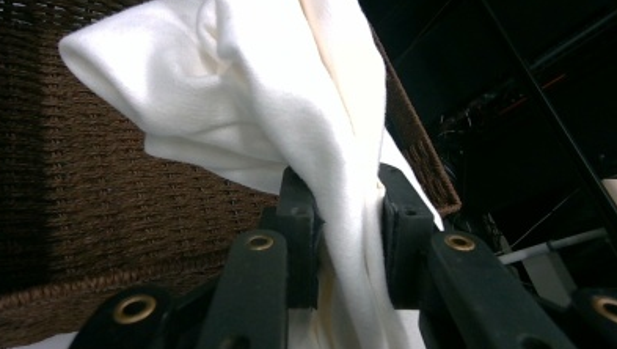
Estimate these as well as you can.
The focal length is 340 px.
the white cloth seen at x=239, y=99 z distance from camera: 0.088 metres
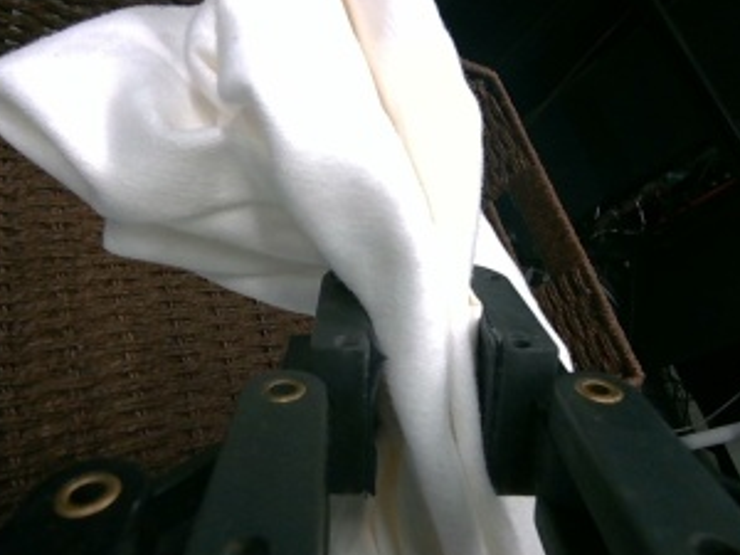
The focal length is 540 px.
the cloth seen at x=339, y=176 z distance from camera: 0.082 metres
